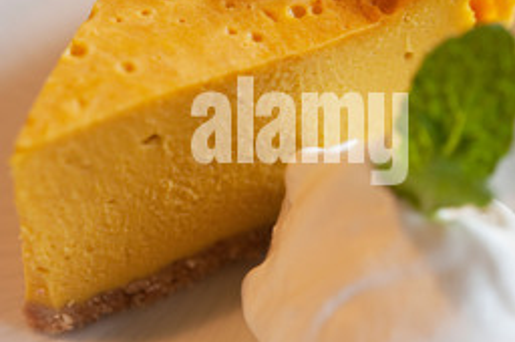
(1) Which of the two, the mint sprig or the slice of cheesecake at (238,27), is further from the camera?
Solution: the slice of cheesecake
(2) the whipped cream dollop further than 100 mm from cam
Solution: yes
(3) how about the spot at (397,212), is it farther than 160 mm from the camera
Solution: yes
